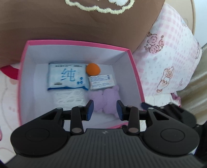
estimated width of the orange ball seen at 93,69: 46 mm.
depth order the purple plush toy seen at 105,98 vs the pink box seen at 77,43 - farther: The purple plush toy.
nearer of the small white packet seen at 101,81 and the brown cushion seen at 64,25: The brown cushion.
